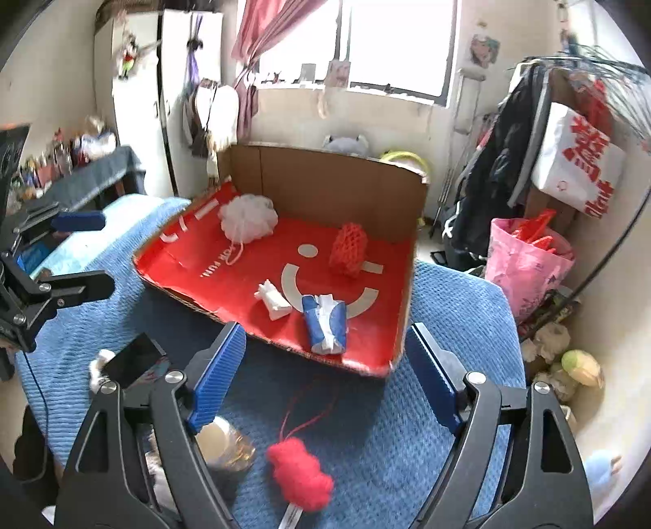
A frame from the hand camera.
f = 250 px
What is the depth value of the surface at (512, 380)? No need to be exact.
Close to 231 mm.
Work out how far the surface at (412, 137) is from the surface at (416, 88). No need to be exact.
Straight line: 395 mm.
Is the surface at (311, 363) more than 500 mm from where the picture was taken?
No
What's the range from the camera to the surface at (351, 290)? No need to be exact.
345 mm from the camera.
